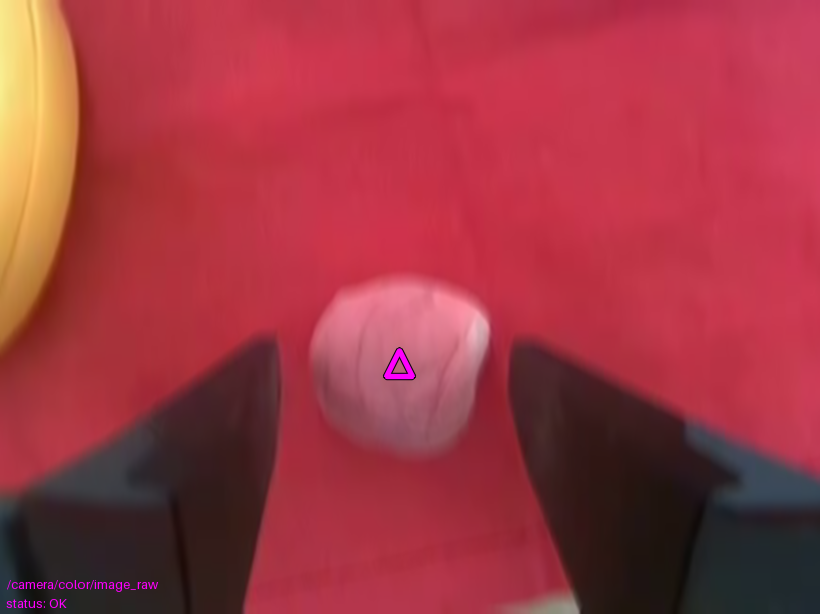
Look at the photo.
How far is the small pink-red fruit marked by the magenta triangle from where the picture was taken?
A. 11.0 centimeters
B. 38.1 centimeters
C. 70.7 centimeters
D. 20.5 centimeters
A
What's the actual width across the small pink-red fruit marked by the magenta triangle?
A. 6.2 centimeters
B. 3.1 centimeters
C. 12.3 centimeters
B
